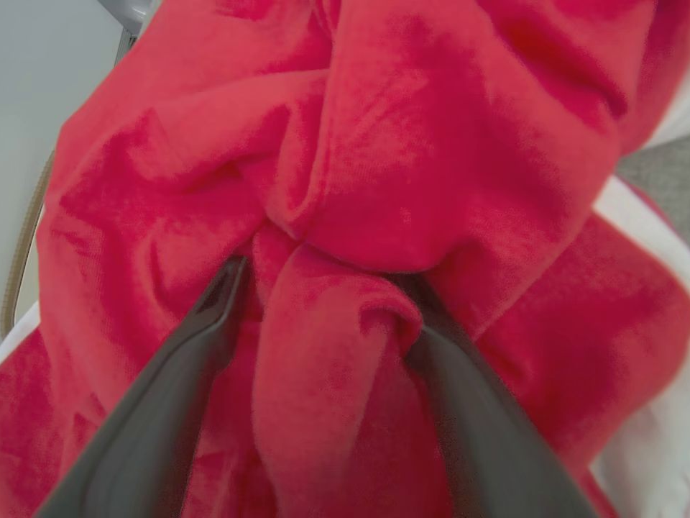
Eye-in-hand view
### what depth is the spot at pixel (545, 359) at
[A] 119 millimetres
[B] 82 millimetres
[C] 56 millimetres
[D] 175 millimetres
[B] 82 millimetres

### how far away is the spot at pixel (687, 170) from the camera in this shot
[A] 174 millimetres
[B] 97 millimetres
[B] 97 millimetres

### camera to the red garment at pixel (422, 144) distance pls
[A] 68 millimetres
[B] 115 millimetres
[A] 68 millimetres

